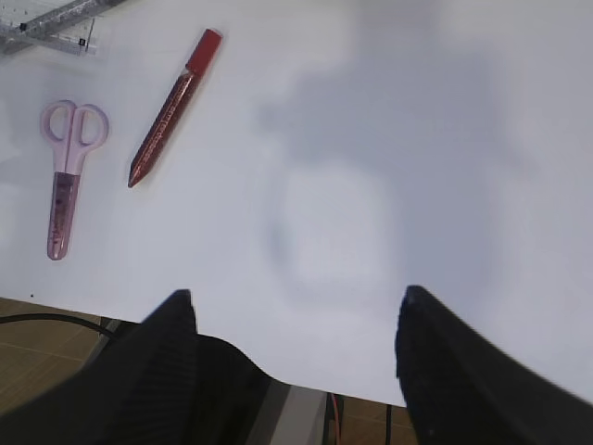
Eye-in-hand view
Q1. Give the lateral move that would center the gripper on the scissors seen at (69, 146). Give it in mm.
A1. 169 mm left

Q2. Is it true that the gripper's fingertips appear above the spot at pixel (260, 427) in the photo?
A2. yes

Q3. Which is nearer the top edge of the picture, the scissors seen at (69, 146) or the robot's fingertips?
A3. the scissors seen at (69, 146)

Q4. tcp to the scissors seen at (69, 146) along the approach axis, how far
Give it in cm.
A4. 24.5 cm

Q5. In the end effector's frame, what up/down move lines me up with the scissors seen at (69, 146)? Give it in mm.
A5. 31 mm down

